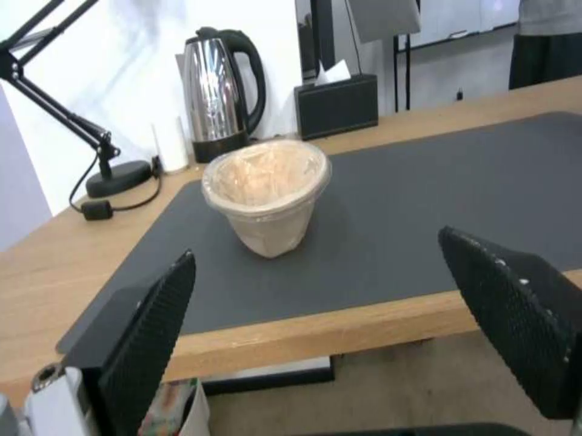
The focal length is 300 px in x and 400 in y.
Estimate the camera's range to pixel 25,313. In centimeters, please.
36.2
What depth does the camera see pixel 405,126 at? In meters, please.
0.691
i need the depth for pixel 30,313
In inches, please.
14.3
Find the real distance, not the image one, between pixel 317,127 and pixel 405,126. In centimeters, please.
21.0
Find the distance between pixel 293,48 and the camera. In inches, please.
31.6
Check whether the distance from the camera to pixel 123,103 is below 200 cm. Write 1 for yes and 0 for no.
1
